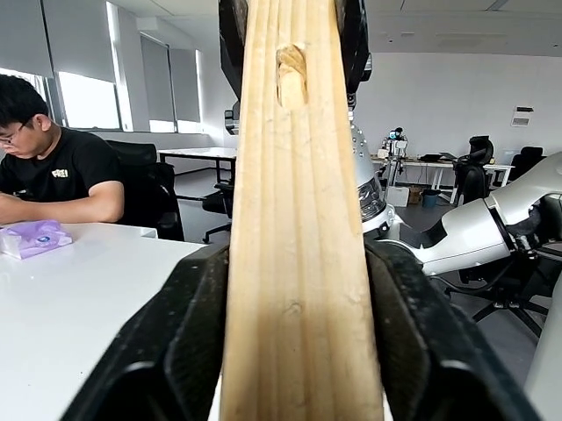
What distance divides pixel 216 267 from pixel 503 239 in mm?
330

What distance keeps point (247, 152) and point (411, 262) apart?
0.057 metres

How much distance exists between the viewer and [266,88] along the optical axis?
0.090 meters

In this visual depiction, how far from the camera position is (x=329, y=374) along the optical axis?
0.205 feet

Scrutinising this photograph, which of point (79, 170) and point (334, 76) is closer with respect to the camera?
point (334, 76)

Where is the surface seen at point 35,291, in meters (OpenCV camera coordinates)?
(-0.500, 0.125, 0.521)

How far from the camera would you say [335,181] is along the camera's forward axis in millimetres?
77

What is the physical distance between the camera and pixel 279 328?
0.217ft

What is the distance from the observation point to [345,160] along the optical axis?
0.263 ft

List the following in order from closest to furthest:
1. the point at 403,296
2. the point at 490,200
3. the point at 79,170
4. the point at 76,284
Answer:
the point at 403,296, the point at 490,200, the point at 76,284, the point at 79,170

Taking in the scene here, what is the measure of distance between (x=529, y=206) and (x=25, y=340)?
0.694 metres

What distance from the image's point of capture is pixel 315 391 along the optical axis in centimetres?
6.2

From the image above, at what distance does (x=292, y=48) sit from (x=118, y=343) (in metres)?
0.101

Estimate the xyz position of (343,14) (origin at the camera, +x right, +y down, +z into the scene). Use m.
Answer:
(0.022, -0.086, 0.107)

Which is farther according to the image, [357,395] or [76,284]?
[76,284]

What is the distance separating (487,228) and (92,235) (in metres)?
0.937

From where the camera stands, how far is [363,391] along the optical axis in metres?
0.062

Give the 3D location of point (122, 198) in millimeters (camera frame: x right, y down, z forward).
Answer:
(-596, -104, 951)

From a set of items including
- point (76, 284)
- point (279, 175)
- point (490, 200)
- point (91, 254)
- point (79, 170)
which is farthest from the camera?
point (79, 170)

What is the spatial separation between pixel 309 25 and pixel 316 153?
0.183ft

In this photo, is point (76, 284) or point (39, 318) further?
point (76, 284)

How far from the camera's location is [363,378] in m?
0.062

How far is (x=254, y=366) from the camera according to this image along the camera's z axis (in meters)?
0.064
